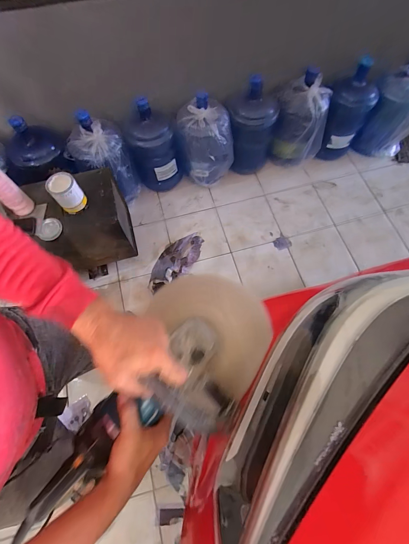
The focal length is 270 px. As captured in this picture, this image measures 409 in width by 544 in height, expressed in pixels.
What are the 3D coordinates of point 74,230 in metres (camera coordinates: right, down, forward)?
(-0.505, -0.162, 1.031)

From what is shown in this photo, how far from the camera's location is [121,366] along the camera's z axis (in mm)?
314

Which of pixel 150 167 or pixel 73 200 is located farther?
pixel 150 167

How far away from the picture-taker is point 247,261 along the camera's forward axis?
1389mm

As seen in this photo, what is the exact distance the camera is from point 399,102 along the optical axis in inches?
51.50

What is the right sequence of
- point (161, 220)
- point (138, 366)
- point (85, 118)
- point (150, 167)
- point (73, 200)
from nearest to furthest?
point (138, 366), point (73, 200), point (85, 118), point (150, 167), point (161, 220)

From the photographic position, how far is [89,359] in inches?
25.34

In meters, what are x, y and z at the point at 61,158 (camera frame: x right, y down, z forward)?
(-0.645, -0.514, 1.203)

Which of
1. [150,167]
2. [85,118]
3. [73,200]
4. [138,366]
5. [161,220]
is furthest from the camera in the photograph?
[161,220]

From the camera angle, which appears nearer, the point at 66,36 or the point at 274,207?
the point at 66,36

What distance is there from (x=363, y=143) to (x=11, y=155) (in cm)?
182.7

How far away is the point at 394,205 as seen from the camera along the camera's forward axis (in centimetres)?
150.1

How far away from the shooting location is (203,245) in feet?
4.63

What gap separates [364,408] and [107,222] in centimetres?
99.9

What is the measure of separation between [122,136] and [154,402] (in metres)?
1.21

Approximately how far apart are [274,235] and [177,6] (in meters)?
1.05

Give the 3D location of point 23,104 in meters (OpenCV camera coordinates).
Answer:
(-0.774, -0.718, 1.135)

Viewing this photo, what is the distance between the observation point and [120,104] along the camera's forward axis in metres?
1.24

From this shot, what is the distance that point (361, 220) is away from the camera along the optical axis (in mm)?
1445

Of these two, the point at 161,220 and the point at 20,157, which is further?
the point at 161,220

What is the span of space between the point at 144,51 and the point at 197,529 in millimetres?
1715

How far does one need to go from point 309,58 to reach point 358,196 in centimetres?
77.4

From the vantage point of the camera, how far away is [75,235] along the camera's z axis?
103.3 cm
